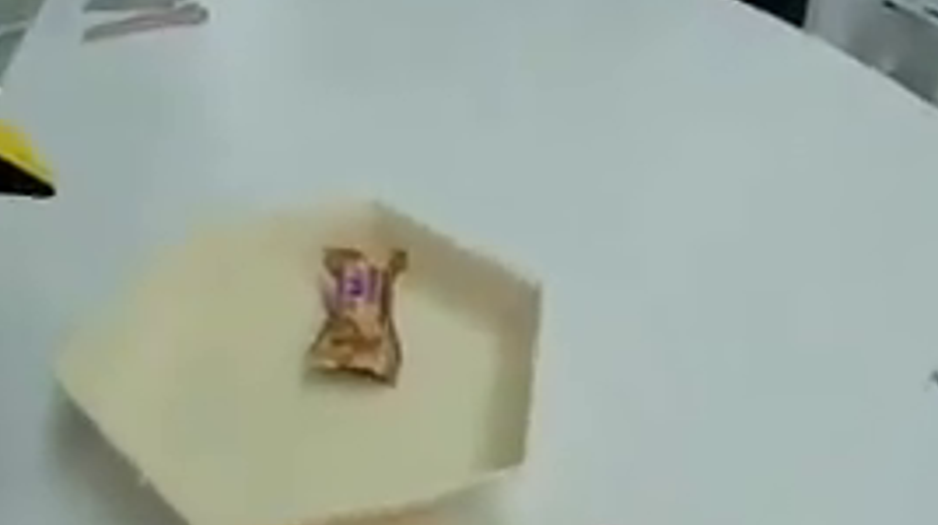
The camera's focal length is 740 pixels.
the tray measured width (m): 0.21
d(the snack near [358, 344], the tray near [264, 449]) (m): 0.06
